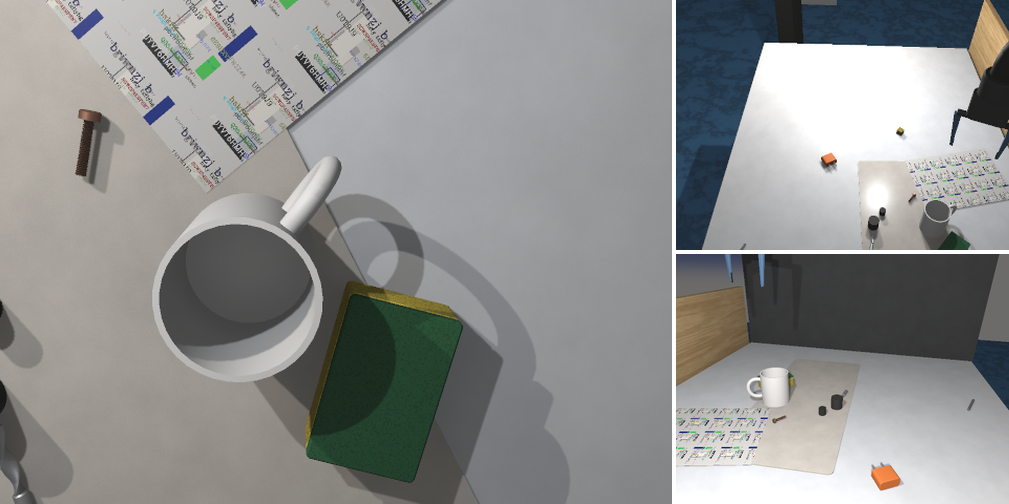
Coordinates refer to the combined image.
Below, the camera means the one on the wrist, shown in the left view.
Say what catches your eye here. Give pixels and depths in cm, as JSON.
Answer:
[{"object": "mug", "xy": [244, 283], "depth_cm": 40.5}, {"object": "sponge", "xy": [381, 381], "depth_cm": 38.7}, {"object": "bolt", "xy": [86, 139], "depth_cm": 38.2}]

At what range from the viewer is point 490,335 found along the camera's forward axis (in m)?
0.424

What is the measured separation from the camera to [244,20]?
382 millimetres

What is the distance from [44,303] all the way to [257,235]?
0.404 feet

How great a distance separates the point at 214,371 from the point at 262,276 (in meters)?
0.085

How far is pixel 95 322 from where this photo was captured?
409 millimetres

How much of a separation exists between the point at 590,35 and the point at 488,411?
0.686 ft

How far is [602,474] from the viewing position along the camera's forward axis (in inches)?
17.49

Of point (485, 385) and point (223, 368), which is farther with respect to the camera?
point (485, 385)

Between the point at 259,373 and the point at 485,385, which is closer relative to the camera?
the point at 259,373

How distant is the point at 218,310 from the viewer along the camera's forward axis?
407 millimetres

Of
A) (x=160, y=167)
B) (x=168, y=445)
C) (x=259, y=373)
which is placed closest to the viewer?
(x=259, y=373)

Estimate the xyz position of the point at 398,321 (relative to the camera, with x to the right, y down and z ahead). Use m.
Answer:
(0.031, 0.034, 0.381)

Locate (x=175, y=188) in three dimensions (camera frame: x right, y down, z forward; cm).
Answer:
(-8.5, -3.4, 39.7)

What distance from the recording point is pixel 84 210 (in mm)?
397

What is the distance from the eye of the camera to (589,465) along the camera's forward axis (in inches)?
17.43

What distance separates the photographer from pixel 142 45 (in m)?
0.382

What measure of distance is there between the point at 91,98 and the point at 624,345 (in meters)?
0.317
